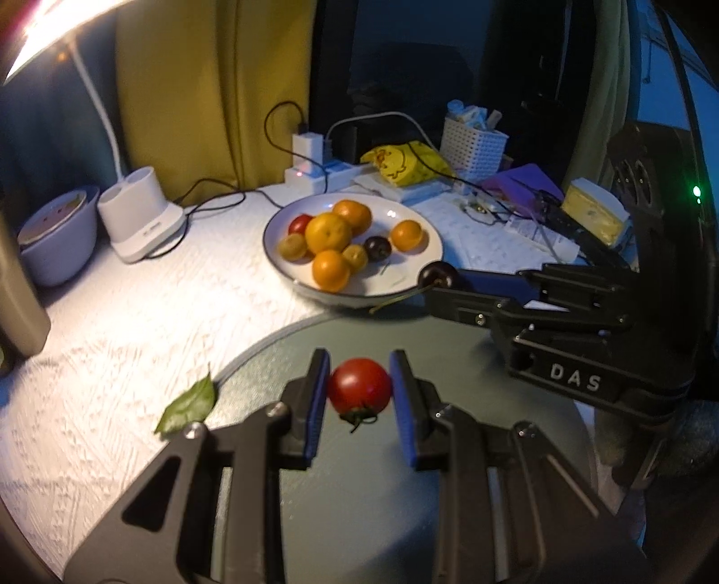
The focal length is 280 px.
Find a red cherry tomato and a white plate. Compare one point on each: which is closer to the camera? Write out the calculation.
Red cherry tomato: pixel (360, 387), depth ≈ 10.1 cm
White plate: pixel (389, 215), depth ≈ 31.9 cm
Comparison: 10.1 < 31.9
Closer to the camera: red cherry tomato
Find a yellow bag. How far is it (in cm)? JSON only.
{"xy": [409, 164], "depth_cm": 35.7}
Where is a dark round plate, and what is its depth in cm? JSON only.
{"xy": [360, 494], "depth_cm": 12.7}
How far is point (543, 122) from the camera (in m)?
0.691
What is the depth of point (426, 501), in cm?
12.5
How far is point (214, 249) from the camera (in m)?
0.274
